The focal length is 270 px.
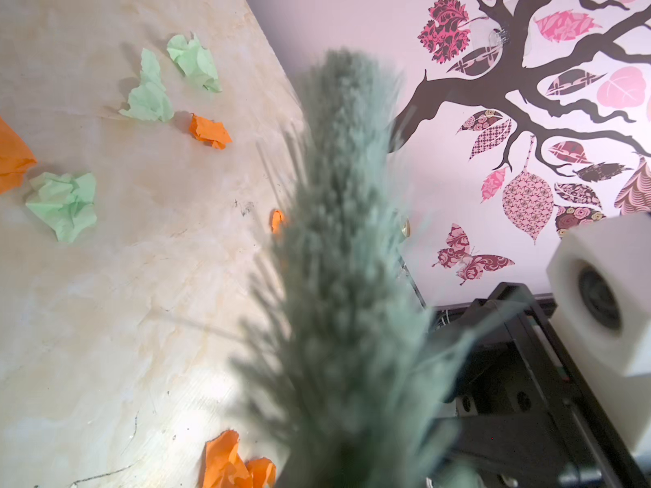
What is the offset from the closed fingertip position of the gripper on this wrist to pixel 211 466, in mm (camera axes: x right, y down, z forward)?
(-113, 150, 181)

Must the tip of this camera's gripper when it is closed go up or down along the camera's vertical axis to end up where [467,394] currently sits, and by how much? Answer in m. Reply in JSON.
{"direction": "down", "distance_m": 0.034}

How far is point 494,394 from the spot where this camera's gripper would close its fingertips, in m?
0.096

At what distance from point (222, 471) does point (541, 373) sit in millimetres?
297

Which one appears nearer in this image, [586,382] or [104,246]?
[586,382]

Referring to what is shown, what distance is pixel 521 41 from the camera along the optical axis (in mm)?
408

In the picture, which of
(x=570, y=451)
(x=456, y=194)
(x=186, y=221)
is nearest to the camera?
(x=570, y=451)

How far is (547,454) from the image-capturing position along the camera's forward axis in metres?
0.097

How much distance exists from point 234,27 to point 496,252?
67.8 centimetres

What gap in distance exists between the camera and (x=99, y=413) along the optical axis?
0.227 m

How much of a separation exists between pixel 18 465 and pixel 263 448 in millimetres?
199

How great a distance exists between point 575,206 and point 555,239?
79 millimetres

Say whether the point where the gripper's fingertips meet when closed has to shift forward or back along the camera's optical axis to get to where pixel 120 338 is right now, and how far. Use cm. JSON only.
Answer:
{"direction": "forward", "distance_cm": 14.9}

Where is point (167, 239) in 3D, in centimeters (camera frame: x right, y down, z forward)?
(-15.9, -0.5, 28.8)

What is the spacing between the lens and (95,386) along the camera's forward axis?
0.747 ft

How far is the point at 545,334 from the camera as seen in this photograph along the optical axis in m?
0.126

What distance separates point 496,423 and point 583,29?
22.04 inches

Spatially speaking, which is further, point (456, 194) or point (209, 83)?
point (456, 194)

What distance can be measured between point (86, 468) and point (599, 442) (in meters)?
0.311

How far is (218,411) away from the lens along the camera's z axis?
293 millimetres

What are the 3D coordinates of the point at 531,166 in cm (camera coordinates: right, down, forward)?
(40.5, -14.2, 49.9)

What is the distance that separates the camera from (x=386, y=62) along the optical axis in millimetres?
494

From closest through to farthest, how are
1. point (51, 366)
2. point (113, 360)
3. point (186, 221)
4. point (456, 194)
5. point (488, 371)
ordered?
point (488, 371) < point (51, 366) < point (113, 360) < point (186, 221) < point (456, 194)

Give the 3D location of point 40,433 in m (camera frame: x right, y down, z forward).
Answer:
(-0.190, 0.119, 0.203)

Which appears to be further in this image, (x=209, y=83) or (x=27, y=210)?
(x=209, y=83)

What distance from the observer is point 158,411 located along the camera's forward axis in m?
0.256

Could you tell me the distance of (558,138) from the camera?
0.459m
